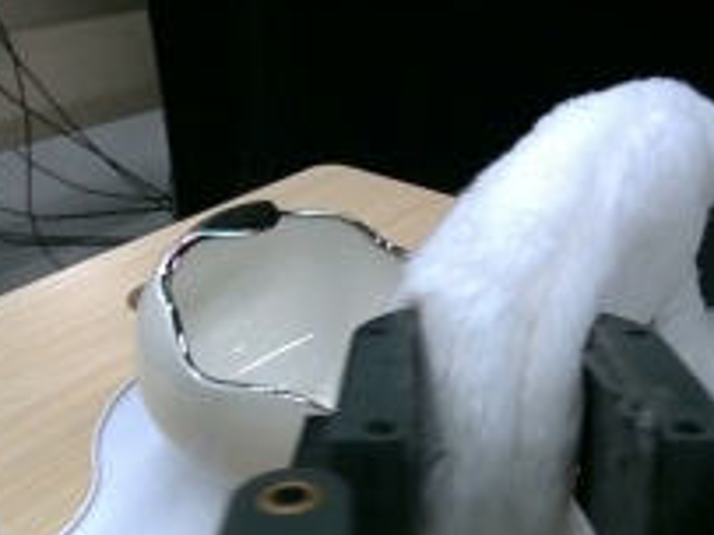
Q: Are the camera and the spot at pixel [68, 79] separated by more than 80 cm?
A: yes
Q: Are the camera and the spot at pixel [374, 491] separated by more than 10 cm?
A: no
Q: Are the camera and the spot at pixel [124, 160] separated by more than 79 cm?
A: yes
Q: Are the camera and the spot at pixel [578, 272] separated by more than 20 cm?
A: no
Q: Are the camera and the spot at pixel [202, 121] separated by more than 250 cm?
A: no
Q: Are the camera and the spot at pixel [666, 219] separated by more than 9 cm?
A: yes
